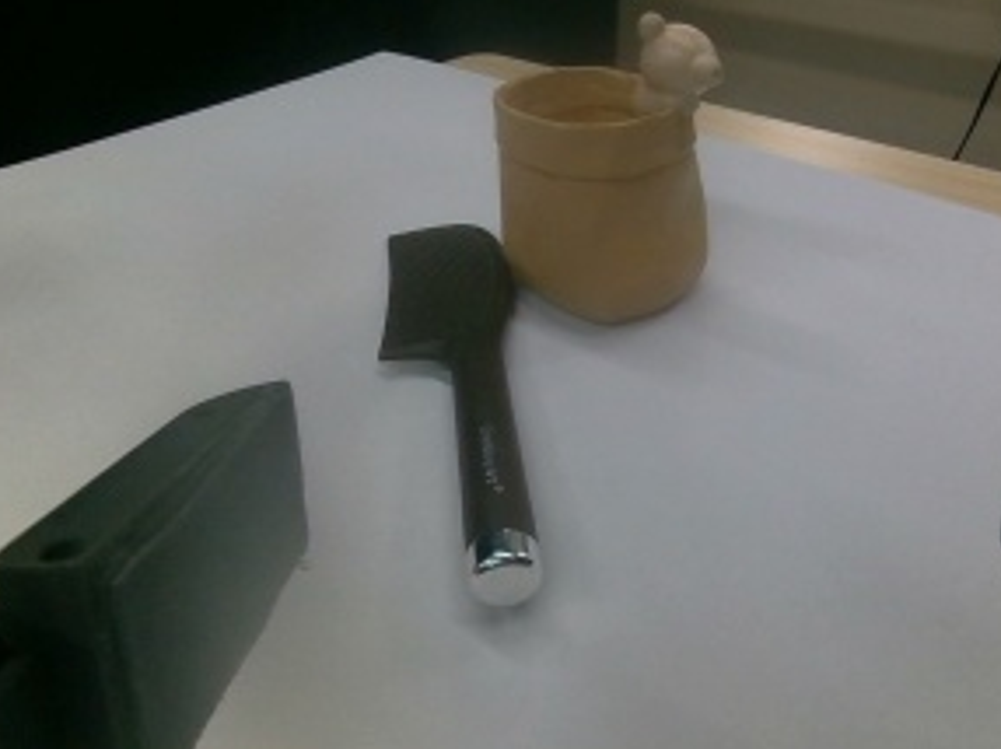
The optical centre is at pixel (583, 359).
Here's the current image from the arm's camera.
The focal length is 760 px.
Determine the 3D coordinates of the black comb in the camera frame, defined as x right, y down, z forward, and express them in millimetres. -34, 17, 235
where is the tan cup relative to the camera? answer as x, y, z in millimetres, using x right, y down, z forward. 7, -60, 264
